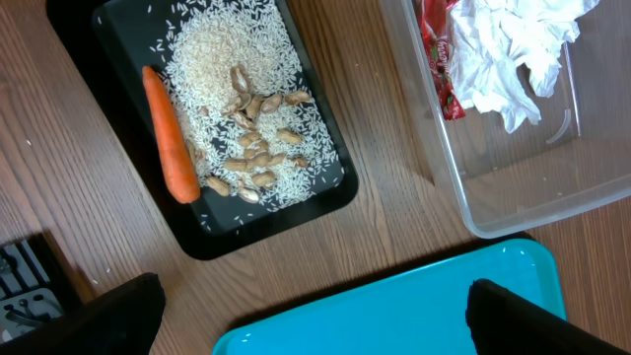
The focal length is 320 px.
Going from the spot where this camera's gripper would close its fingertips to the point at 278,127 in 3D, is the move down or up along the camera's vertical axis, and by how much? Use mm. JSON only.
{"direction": "up", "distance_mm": 85}

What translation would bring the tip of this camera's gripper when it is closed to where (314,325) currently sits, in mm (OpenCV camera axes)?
(-3, 144, 289)

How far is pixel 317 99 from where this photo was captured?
317 mm

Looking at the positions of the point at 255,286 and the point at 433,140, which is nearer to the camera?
the point at 433,140

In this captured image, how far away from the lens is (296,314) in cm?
37.8

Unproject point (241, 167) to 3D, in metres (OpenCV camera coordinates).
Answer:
(-0.078, -0.012, 0.328)

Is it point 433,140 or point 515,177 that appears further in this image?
point 515,177

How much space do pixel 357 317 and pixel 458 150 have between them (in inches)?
8.87

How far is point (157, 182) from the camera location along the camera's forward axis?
0.320m

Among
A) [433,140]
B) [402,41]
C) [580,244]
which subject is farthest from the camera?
[580,244]

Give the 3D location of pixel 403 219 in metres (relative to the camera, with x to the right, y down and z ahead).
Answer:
(0.096, 0.045, 0.356)

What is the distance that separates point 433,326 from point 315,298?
0.151 m

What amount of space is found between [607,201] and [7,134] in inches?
21.44

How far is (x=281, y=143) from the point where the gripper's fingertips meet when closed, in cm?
24.3

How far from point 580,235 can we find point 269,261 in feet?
1.183

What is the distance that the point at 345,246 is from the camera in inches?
14.23

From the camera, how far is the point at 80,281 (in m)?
0.363

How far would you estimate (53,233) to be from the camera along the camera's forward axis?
348mm

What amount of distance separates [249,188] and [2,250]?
270 mm

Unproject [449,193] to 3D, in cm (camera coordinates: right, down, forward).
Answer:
(14.4, 1.7, 35.0)

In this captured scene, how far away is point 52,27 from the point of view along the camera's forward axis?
274 mm

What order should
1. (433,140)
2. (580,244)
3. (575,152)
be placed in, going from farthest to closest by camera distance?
(580,244)
(575,152)
(433,140)

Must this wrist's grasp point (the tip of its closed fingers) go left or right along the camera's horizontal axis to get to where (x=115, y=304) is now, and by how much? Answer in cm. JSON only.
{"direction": "left", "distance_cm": 4.6}

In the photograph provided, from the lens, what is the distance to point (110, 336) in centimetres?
7.3

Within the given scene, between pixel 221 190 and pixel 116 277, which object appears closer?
pixel 221 190

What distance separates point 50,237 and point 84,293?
75 millimetres

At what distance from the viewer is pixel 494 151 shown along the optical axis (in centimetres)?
33.9
